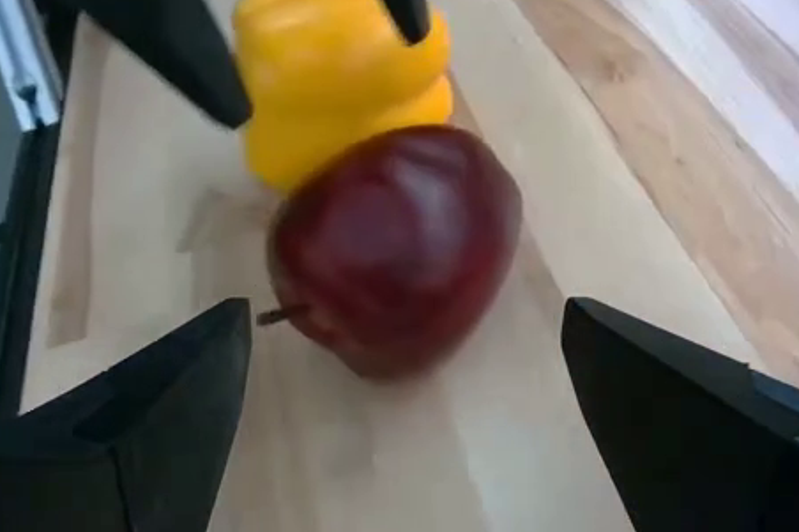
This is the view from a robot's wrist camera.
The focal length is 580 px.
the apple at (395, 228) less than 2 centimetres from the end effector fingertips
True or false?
false

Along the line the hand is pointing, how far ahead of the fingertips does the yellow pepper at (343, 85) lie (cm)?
8.8 centimetres

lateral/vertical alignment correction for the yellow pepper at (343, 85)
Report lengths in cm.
left by 1.7 centimetres / up by 3.5 centimetres

